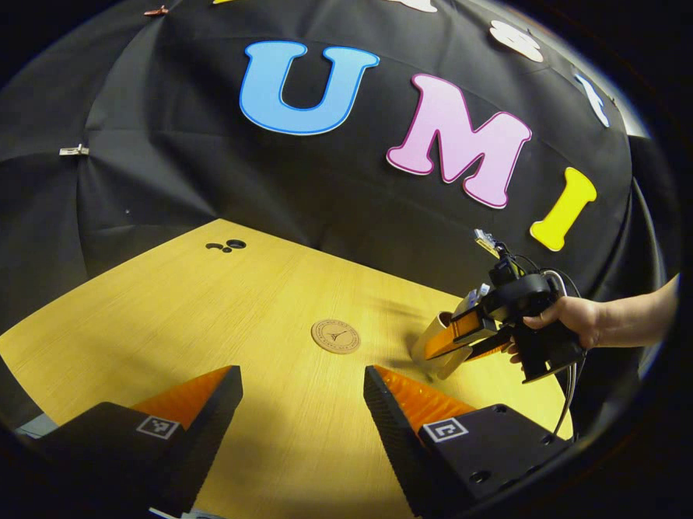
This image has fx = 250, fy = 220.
(1) How far apart are the point at (292,384) and the point at (258,191) in real space, point to point?
Solution: Approximately 0.580 metres.
(2) Which is at less depth: the point at (292,384) or the point at (378,160)?
Solution: The point at (292,384).
(3) Work out how far the point at (298,202) is from the camera's viewpoint.
Solution: Approximately 0.666 metres.
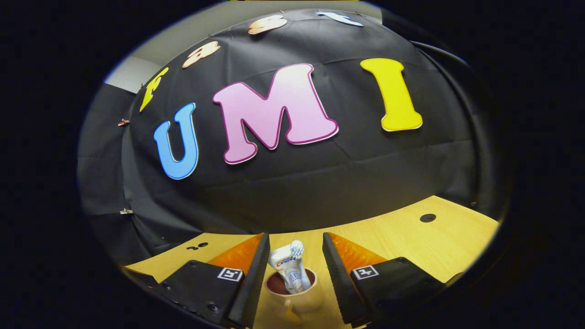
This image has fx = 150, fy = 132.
(4) How far apart are the point at (297,56) and the point at (360,192) in real space, point to point?
Solution: Approximately 0.578 metres.
(5) Which is at less depth: the point at (242,272) or the point at (183,224)?
Solution: The point at (242,272).
(6) Work out how far the point at (297,56) is from the camera's viewpoint.
Solution: Approximately 0.378 metres.
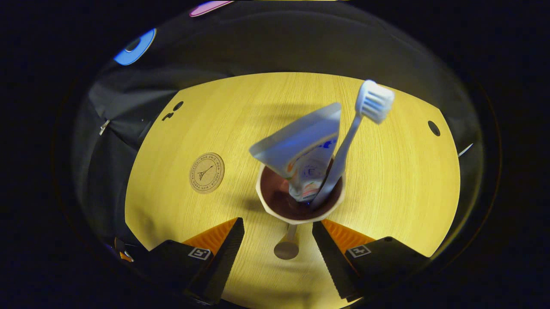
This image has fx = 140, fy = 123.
(7) How far apart are the point at (226,83) and the point at (236,204) in real space, point to point?
Solution: Approximately 0.440 metres.
(8) Which is at less depth: the wooden desktop at pixel (386,180) or the coaster at pixel (206,172)?
Solution: The wooden desktop.
(9) Work out how far the point at (379,138) is from the camera's viewpoint.
Solution: Approximately 0.220 metres.
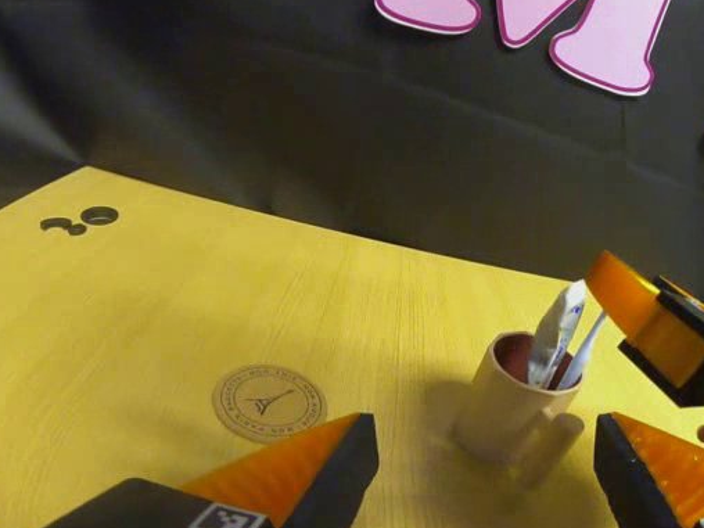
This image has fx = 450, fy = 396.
(10) How far apart are the point at (437,93) and the cup at pixel (510,399) in real space, point to point?
Solution: Approximately 0.402 metres.
(11) Which is at less depth: the round coaster at pixel (269,402) or the cup at pixel (510,399)?
Solution: The cup.
(12) Work out how far the point at (390,291) is from the camera's viewpoint.
Solution: Approximately 0.540 metres.
